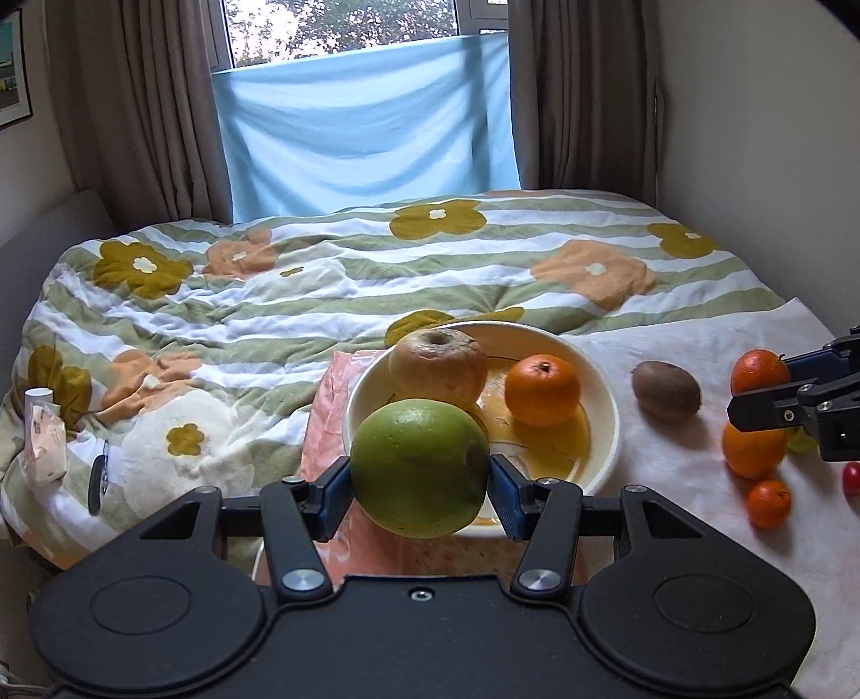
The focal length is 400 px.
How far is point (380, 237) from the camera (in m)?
1.002
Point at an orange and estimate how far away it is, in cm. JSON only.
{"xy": [542, 390], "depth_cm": 26.9}
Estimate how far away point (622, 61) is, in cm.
96.8
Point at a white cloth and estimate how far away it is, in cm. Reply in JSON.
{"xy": [699, 473], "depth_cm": 24.3}
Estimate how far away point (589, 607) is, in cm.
5.2
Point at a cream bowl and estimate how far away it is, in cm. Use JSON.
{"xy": [602, 398], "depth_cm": 27.5}
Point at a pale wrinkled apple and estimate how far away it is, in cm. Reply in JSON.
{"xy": [438, 366], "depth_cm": 26.9}
